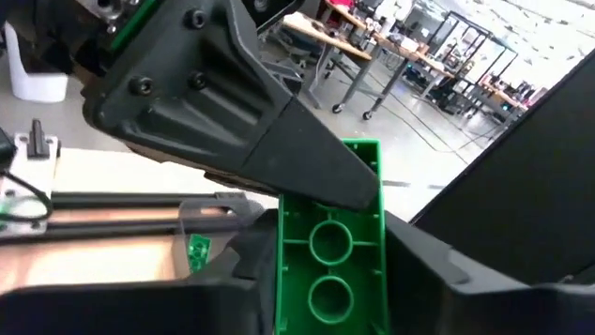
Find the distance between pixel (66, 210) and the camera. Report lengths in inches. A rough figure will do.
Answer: 16 inches
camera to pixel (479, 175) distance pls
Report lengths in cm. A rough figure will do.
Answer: 119 centimeters
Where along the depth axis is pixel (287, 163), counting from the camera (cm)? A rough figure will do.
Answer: 10 centimeters
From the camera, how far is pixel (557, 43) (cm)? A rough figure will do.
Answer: 424 centimeters
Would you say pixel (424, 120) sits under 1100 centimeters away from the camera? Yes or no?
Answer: Yes
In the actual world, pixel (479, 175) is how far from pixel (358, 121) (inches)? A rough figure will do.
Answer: 101 inches
